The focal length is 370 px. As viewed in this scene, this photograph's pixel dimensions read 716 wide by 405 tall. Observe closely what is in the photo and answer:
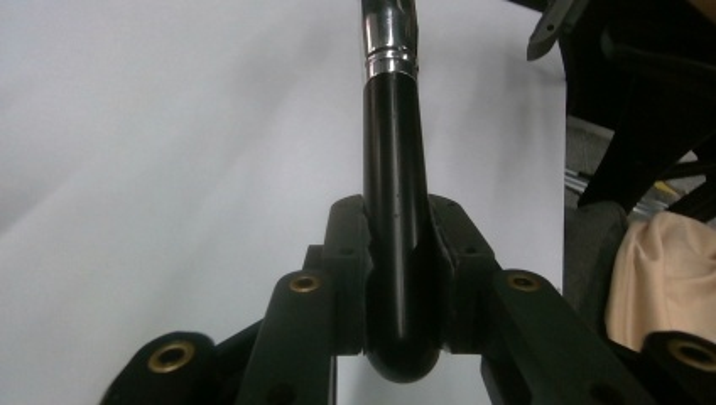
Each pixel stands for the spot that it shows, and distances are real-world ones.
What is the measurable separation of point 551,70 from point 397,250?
1.271 feet

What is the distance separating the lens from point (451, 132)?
0.294 metres

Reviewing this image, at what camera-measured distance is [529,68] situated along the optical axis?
1.254 feet

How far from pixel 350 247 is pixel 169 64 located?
0.892 ft

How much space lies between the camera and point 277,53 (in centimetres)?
31.7

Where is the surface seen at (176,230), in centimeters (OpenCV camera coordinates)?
(-9.9, 1.5, 19.9)

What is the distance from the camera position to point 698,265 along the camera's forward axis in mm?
291

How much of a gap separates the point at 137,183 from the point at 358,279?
18.8cm

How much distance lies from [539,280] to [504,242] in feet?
0.566

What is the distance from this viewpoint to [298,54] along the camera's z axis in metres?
0.321

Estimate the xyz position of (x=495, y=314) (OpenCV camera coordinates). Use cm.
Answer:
(2.6, 2.1, 6.8)

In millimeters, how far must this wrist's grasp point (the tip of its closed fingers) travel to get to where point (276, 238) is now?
110

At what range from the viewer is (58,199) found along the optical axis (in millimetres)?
197

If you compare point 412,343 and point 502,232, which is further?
point 502,232

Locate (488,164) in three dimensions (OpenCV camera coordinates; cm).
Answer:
(9.9, -2.9, 27.8)

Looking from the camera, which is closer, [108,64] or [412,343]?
[412,343]

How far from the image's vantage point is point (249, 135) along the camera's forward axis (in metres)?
0.251

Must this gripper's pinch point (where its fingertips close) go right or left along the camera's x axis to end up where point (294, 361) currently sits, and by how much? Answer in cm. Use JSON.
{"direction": "left", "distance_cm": 1.9}

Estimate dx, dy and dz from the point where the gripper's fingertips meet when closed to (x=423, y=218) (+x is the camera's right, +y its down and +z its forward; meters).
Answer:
(0.007, -0.003, -0.019)

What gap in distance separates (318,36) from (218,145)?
0.168 meters

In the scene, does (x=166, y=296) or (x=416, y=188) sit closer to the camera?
(x=416, y=188)

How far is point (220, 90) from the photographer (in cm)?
27.4

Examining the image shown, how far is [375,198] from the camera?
99 mm

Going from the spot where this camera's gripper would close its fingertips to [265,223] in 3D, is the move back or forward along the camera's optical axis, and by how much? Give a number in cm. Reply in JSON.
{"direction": "forward", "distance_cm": 9.8}

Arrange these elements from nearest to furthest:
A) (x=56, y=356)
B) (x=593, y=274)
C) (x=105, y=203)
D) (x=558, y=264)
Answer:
(x=56, y=356) < (x=105, y=203) < (x=558, y=264) < (x=593, y=274)

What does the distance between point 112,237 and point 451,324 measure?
0.186 m

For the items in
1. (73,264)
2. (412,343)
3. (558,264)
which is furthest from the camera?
(558,264)
